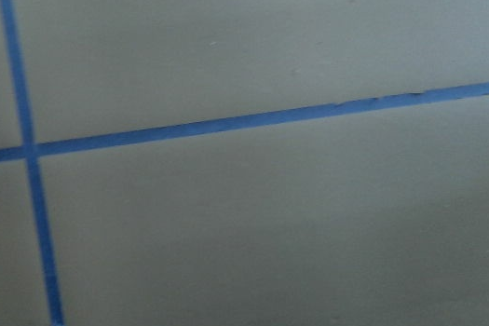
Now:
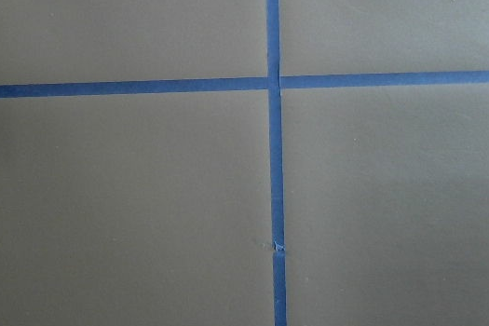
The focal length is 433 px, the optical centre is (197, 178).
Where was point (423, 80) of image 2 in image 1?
[191, 131]
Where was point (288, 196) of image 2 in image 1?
[61, 271]
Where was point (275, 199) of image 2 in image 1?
[47, 276]
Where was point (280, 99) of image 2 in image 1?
[39, 167]
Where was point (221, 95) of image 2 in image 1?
out of view
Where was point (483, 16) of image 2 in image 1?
[247, 56]
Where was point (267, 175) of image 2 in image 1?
[36, 251]
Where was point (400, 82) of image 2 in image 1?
[166, 135]
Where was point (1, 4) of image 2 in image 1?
out of view
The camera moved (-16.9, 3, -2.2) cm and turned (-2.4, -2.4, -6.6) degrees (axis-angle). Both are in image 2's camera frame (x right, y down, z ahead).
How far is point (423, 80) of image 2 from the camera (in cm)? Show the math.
In image 1: (191, 131)
Lens distortion: small
With the camera's turn undone = (191, 131) rotated by (2.4, 2.4, 6.6) degrees = (216, 113)
Parallax in x = 216 - 423 = -207 px
Pixels from centre = 216 - 197 = 19 px
Depth = (focal length * move right - pixels from centre * move ahead) / parallax = (433 * (-16.9) - 19 * (-2.2)) / (-207) = (-7317.7 - (-41.8)) / (-207) = -7275.9 / (-207) = 35.1 cm
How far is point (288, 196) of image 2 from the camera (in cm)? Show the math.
In image 1: (61, 271)
Lens distortion: small
With the camera's turn undone = (61, 271) rotated by (2.4, 2.4, 6.6) degrees = (73, 236)
Parallax in x = 73 - 288 = -215 px
Pixels from centre = 73 - 197 = -124 px
Depth = (focal length * move right - pixels from centre * move ahead) / parallax = (433 * (-16.9) - (-124) * (-2.2)) / (-215) = (-7317.7 - 272.8) / (-215) = -7590.5 / (-215) = 35.3 cm
